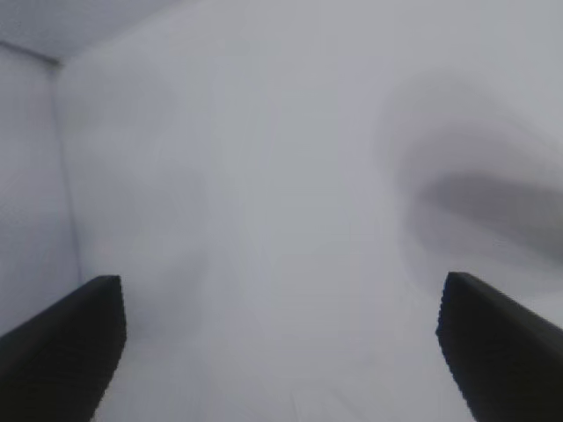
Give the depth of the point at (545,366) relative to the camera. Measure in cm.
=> 8.0 cm
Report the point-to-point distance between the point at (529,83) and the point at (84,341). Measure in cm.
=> 38.9 cm
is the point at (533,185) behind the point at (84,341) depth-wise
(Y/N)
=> Y
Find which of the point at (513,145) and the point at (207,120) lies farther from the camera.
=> the point at (207,120)
